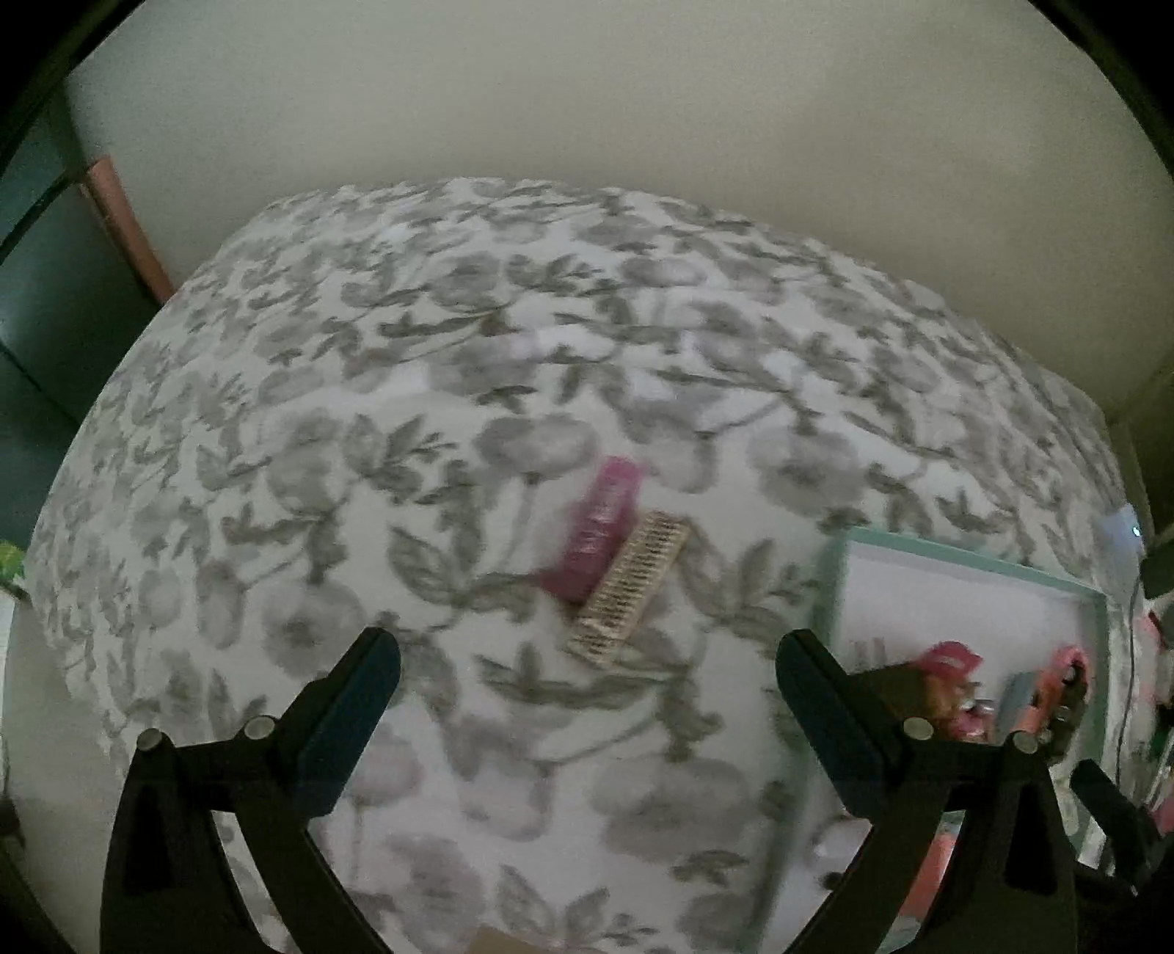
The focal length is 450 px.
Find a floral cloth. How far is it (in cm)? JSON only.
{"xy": [365, 419], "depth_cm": 26.4}
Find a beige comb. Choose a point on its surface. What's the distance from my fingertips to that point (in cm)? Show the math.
Where the fingertips would meet: at (584, 621), depth ≈ 13.1 cm
Beige comb: at (609, 617), depth ≈ 19.7 cm
Ahead = object depth - fingertip depth = 19.7 - 13.1 = 6.6 cm
Right of the fingertips ≈ 1.1 cm
Down from the fingertips ≈ 1.6 cm
Distance = √(ahead² + right² + down²) = √(6.6² + 1.1² + 1.6²) = 6.9 cm
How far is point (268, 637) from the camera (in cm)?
20.4
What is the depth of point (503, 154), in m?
0.404
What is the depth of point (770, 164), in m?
0.332
